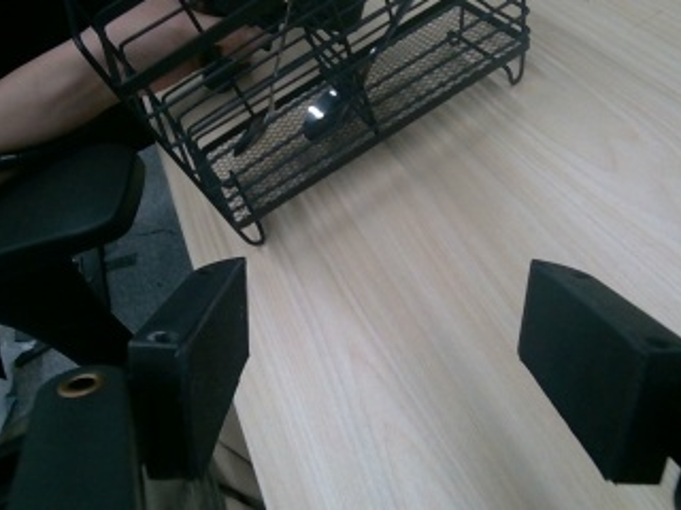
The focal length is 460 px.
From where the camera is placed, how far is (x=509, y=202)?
0.253 m

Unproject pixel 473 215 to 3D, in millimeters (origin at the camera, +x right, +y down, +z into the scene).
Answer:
(74, -22, 256)

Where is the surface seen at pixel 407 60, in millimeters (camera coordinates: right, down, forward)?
(49, -143, 339)

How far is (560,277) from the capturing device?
8.9cm

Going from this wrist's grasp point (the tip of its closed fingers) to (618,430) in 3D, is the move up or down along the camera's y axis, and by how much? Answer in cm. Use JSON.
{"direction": "down", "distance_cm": 2.1}

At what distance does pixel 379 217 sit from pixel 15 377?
4.347 ft

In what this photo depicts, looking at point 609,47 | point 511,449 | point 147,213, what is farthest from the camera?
point 147,213

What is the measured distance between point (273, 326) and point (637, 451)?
0.209 m

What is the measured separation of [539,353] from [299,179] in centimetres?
21.0

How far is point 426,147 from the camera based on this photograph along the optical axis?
0.958 feet

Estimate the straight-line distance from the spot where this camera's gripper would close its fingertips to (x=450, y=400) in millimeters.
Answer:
123

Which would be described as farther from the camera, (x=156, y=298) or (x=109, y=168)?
(x=156, y=298)

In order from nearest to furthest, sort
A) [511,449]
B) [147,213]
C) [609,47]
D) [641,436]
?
[641,436], [511,449], [609,47], [147,213]

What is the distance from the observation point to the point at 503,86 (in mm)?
297

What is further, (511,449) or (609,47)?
(609,47)

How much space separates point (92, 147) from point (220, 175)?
105 mm

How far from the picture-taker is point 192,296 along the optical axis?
83mm

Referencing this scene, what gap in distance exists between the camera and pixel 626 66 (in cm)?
27.3

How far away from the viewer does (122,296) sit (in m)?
1.286

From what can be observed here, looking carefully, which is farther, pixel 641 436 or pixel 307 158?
pixel 307 158

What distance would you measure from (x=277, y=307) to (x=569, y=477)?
0.164 metres

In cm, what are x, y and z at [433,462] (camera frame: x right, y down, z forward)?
(4.0, 9.0, 20.1)

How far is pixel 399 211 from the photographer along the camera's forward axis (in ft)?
0.898

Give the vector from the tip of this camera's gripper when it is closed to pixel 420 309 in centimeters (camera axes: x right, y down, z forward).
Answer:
(3.2, 2.1, 12.6)

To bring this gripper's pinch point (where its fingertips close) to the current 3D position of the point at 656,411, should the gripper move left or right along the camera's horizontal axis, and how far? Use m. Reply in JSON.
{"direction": "right", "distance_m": 0.038}

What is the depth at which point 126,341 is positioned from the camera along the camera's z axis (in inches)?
19.71

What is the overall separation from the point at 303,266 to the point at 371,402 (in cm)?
9.2
